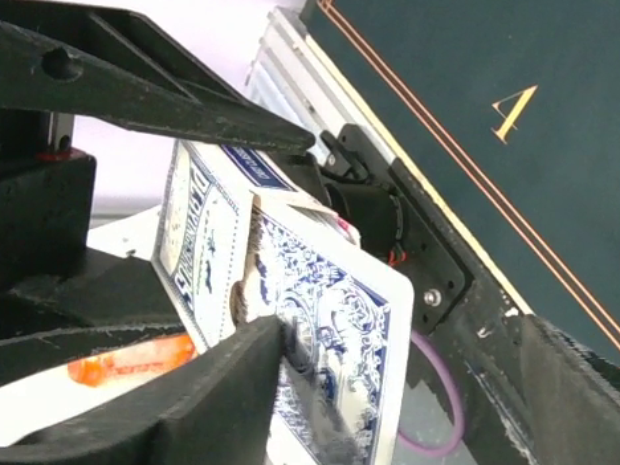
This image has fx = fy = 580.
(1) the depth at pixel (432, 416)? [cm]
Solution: 44.7
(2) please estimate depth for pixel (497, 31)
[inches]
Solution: 15.5
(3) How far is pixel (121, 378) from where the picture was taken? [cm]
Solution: 77.1
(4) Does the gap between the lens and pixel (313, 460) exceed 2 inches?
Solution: Yes
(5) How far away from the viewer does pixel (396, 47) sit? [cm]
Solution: 48.2
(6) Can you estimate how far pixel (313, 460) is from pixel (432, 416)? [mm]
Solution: 338
